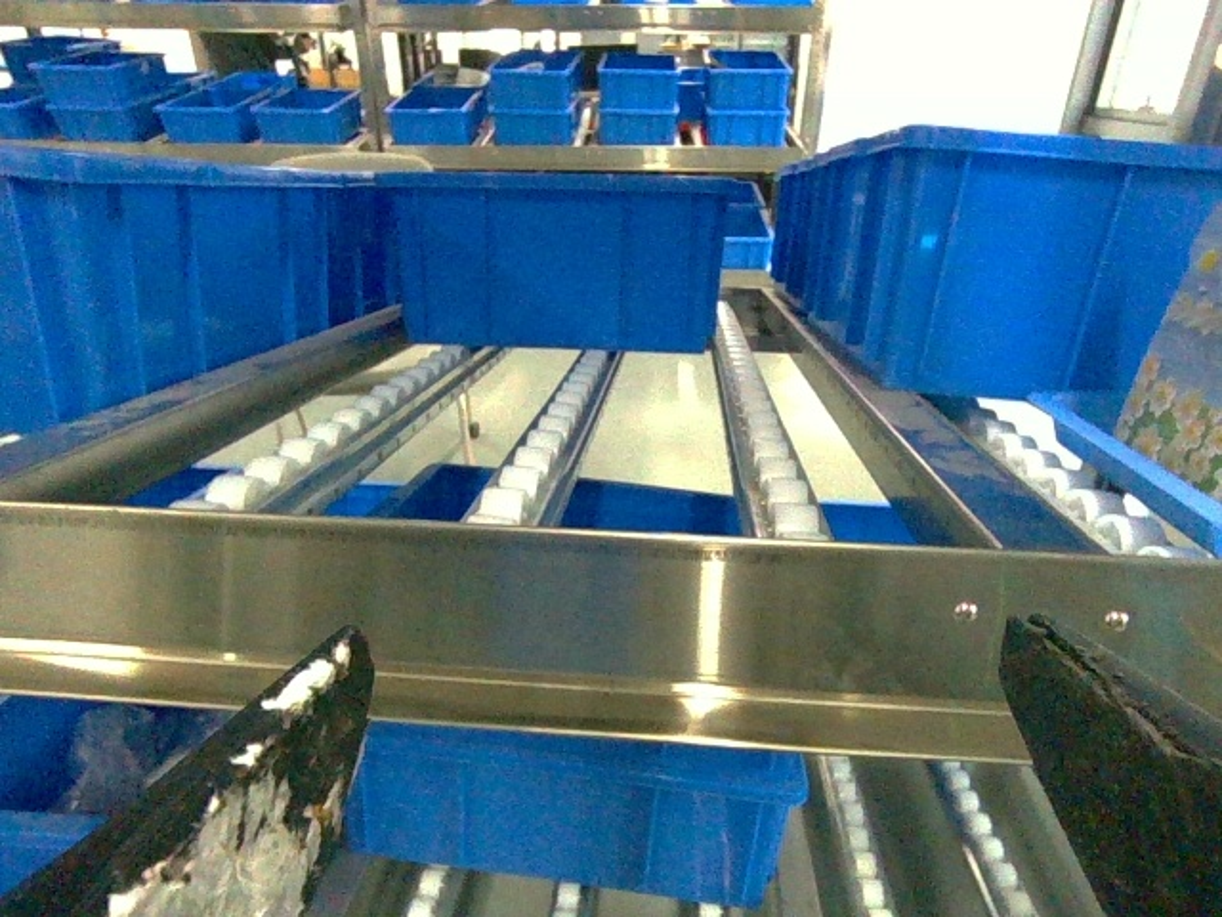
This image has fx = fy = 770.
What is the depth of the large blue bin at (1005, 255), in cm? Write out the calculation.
Real span ≈ 17.2 cm
Edges: (997, 395), (1013, 134)
Span in pixels = √((1013 - 997)² + (395 - 134)²) = 261 px
Depth = focal length × real span / span in pixels = 770 × 17.2 / 261 = 50.7 cm
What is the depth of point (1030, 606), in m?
0.292
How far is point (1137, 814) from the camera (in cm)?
7.8
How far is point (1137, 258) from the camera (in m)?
0.511
